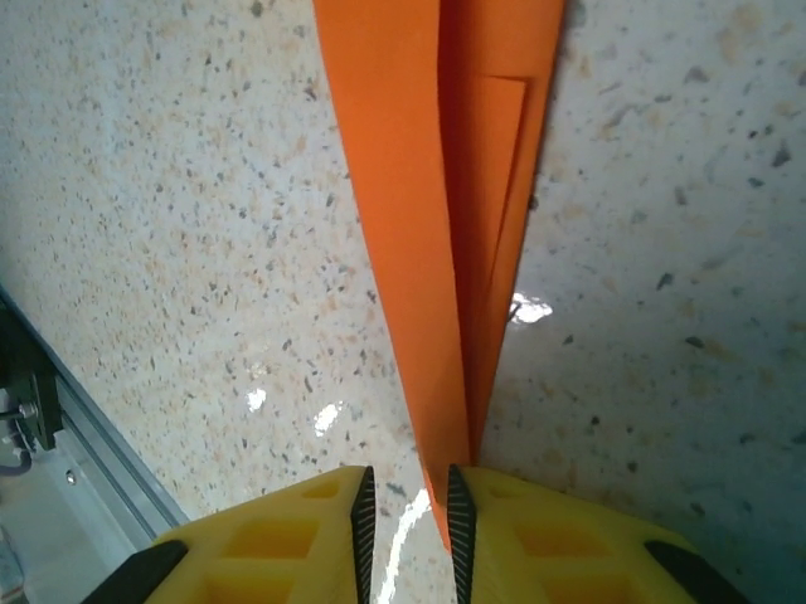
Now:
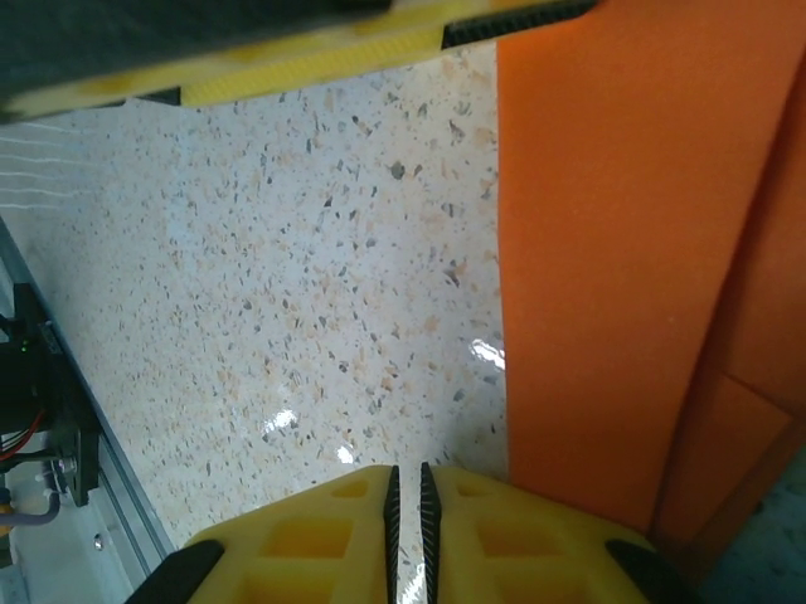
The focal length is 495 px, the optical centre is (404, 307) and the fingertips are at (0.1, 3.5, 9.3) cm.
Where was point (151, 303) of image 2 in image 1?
[78, 222]
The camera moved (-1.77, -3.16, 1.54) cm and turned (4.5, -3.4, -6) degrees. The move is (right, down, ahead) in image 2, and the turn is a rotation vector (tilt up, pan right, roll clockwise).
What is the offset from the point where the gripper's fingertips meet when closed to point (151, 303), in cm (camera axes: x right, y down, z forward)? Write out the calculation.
Match in image 1: (78, 222)
Lens distortion: small
With the camera's turn undone = (78, 222) rotated by (-4.5, 3.4, 6) degrees = (130, 233)
Parallax in y = 233 − 303 = -70 px
Pixels from centre = 233 − 307 = -74 px
Depth = (focal length × move down − pixels from centre × move ahead) / parallax = (495 × (-3.16) − (-74) × 1.54) / (-70) = (-1564.2 − (-113.96)) / (-70) = -1450.24 / (-70) = 20.7 cm
Right of the camera = (x − centre x) × depth / focal length = (151 − 404) × 20.7 / 495 = -10.6 cm
Down from the camera = (y − centre y) × depth / focal length = (303 − 307) × 20.7 / 495 = -0.2 cm
From the fingertips = (right, down, depth) − fingertips = (-10.6, -0.2, 20.7) − (0.1, 3.5, 9.3) = (-10.7, -3.7, 11.4) cm
If I closed now, would that point be between the fingertips? no
